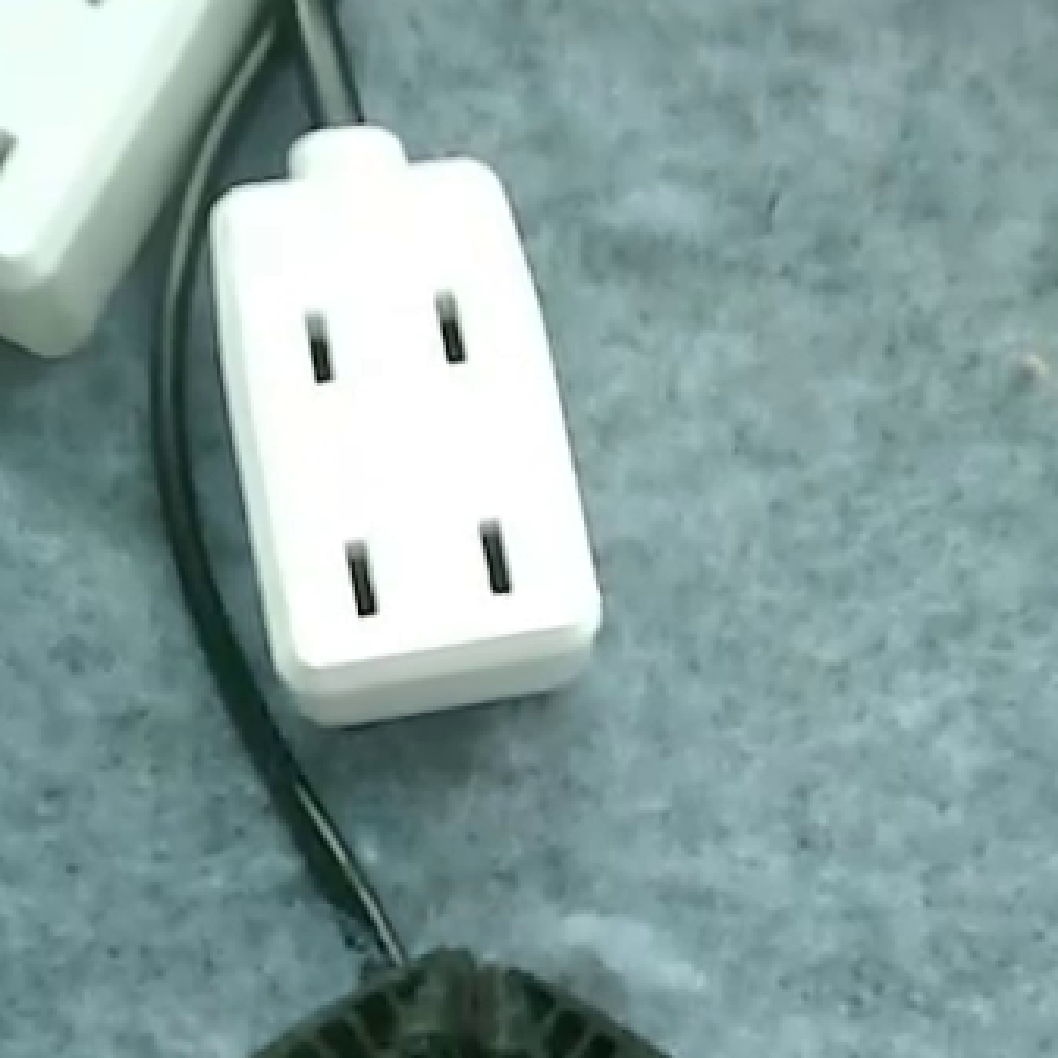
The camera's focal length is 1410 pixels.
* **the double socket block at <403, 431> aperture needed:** 3.0 centimeters
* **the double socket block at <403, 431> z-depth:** 12.7 centimeters
